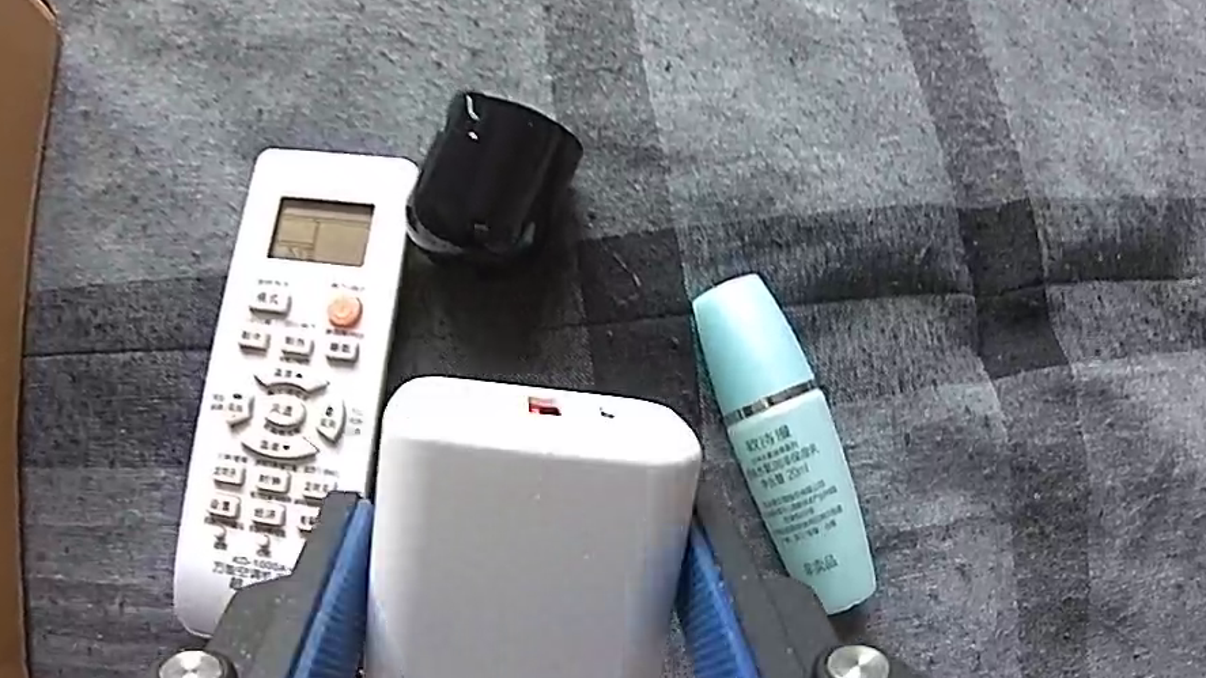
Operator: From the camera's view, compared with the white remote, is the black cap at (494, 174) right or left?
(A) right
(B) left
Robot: A
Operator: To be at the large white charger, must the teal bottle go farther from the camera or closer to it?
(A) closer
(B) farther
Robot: A
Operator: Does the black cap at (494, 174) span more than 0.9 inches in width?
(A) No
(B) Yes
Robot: B
